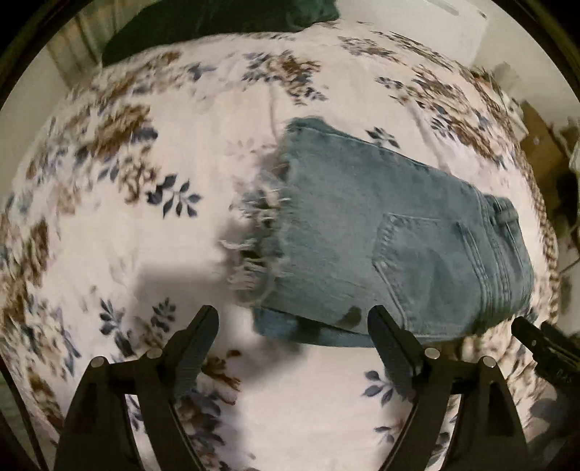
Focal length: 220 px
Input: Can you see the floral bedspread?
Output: yes
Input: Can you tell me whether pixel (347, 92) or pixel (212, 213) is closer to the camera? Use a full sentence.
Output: Depth-wise, of pixel (347, 92) and pixel (212, 213), the nearer is pixel (212, 213).
